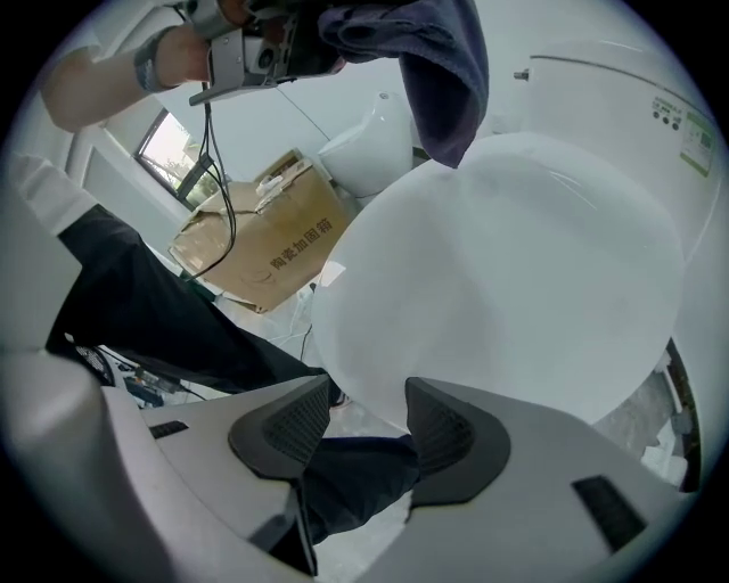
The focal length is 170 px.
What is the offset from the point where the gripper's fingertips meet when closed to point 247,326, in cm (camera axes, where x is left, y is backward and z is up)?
(74.4, -84.2, -16.1)

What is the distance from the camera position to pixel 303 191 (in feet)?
1.91

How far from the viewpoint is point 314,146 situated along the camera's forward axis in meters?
1.21

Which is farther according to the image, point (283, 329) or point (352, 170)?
point (352, 170)

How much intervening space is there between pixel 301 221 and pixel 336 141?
0.66 metres

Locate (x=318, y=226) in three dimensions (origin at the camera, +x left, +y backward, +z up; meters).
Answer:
(0.208, -0.697, 0.287)

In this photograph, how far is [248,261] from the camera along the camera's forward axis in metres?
0.68

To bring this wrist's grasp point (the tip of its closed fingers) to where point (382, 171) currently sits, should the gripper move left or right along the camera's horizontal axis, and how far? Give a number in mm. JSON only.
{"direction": "right", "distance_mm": 105}

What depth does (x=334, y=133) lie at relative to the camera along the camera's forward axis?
1167 mm

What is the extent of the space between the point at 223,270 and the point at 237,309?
0.59 meters

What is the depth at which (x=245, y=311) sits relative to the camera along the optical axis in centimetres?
103.1

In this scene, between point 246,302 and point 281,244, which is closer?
point 281,244

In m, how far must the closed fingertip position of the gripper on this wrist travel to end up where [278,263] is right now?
0.77

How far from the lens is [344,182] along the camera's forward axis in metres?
1.07

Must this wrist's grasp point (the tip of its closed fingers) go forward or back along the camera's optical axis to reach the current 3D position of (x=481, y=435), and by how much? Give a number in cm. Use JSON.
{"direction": "back", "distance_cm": 6.4}

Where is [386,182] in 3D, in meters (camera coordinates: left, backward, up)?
(-0.134, -1.020, 0.729)

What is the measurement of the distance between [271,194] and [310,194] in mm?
156

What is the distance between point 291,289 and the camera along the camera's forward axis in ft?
2.82

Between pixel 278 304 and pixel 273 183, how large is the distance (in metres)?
0.64

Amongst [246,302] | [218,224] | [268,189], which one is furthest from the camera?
[246,302]

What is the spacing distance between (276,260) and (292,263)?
7.5cm

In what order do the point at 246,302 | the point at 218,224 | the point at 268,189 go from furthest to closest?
1. the point at 246,302
2. the point at 268,189
3. the point at 218,224

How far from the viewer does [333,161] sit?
0.90 metres

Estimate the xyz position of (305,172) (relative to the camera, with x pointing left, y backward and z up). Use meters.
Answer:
(0.225, -0.539, 0.445)

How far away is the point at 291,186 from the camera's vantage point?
55.2cm

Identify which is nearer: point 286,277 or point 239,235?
point 239,235

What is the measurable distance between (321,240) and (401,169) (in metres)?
0.73
